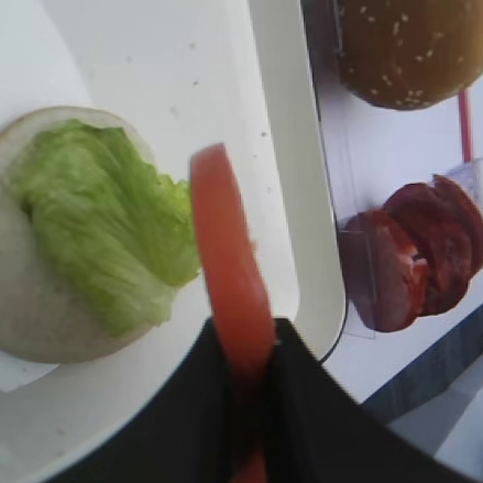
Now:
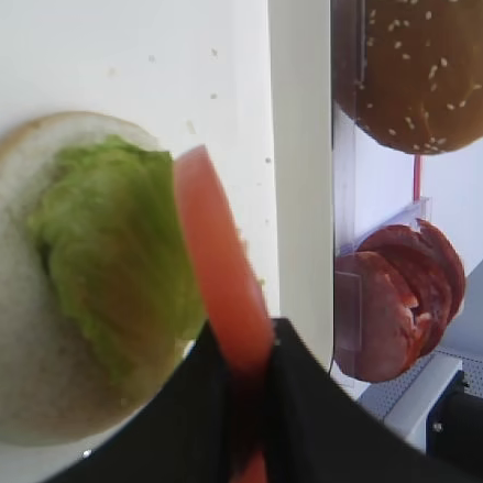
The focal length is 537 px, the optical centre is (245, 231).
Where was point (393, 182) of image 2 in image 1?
[429, 144]
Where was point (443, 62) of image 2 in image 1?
[404, 17]
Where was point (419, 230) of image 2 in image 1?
[434, 185]
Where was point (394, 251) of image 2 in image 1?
[409, 208]
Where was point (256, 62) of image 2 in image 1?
[238, 47]
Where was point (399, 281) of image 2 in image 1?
[399, 232]
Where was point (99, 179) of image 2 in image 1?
[67, 154]
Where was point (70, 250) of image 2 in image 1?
[48, 209]
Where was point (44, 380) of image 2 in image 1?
[45, 310]
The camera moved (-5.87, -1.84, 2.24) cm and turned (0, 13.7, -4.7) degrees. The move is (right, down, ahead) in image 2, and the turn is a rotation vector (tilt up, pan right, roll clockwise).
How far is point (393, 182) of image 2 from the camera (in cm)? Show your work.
Match in image 1: (429, 144)
Lens distortion: small
Without the rotation = (429, 144) rotated by (0, -13.7, 4.7) degrees = (300, 158)
Disparity in x = 300 − 393 = -93 px
Pixels from centre = 300 − 245 = 55 px
Depth = (focal length × move right − pixels from centre × move ahead) ÷ disparity = (537 × (-5.87) − 55 × 2.24) ÷ (-93) = (-3152.19 − 123.2) ÷ (-93) = -3275.39 ÷ (-93) = 35.2 cm
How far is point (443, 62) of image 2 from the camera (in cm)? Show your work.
Match in image 1: (404, 17)
Lens distortion: small
Without the rotation = (404, 17) rotated by (0, -13.7, 4.7) degrees = (287, 34)
Disparity in x = 287 − 443 = -156 px
Pixels from centre = 287 − 245 = 42 px
Depth = (focal length × move right − pixels from centre × move ahead) ÷ disparity = (537 × (-5.87) − 42 × 2.24) ÷ (-156) = (-3152.19 − 94.08) ÷ (-156) = -3246.27 ÷ (-156) = 20.8 cm
